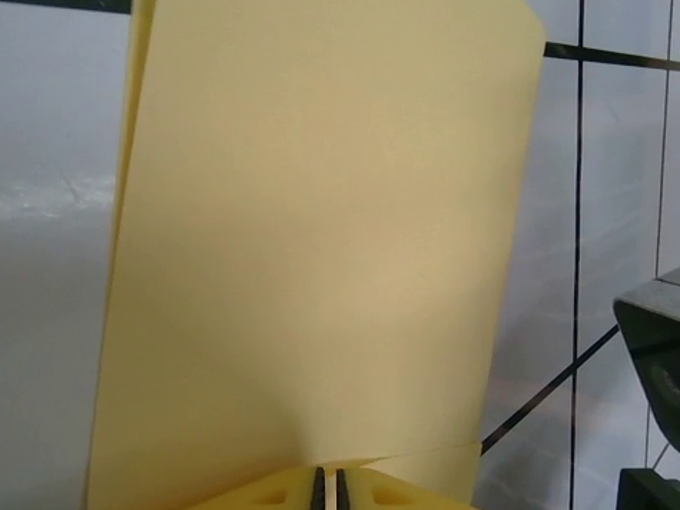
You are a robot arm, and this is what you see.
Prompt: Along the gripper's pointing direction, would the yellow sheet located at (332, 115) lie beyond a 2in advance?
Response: No

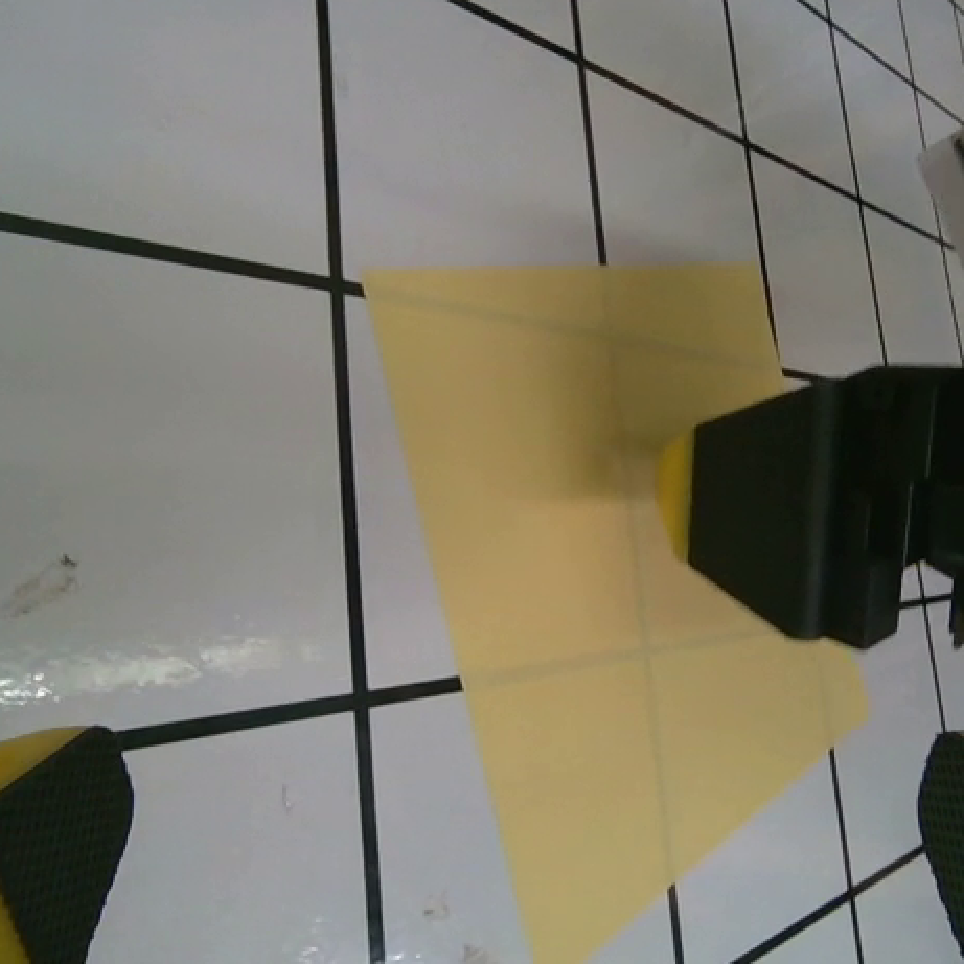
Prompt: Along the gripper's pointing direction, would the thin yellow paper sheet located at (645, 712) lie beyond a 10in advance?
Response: No

